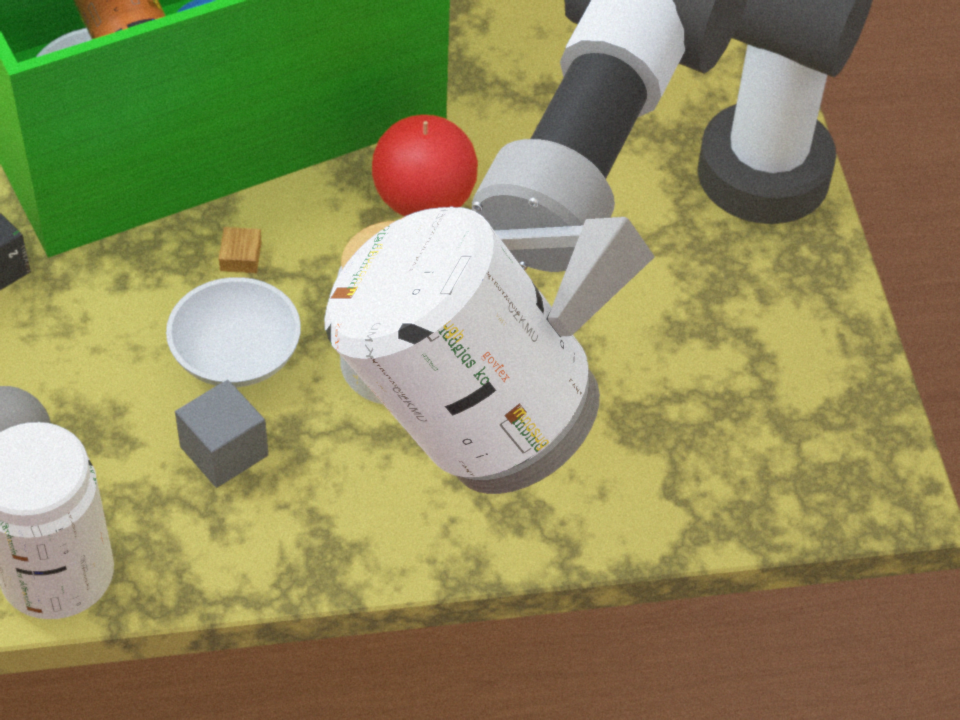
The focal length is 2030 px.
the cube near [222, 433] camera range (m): 1.23
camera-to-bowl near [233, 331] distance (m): 1.32
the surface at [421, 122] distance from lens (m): 1.36
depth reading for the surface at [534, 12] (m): 1.52
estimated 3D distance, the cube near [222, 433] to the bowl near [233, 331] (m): 0.11
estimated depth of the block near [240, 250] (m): 1.35
